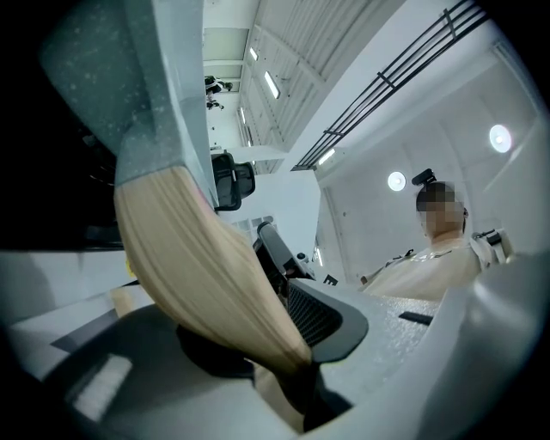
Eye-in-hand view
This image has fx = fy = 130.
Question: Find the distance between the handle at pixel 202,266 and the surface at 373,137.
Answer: About 4.31 m.

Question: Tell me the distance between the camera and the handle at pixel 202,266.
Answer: About 0.05 m.

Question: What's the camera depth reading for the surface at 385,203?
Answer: About 3.21 m.

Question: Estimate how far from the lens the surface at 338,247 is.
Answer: About 5.16 m.

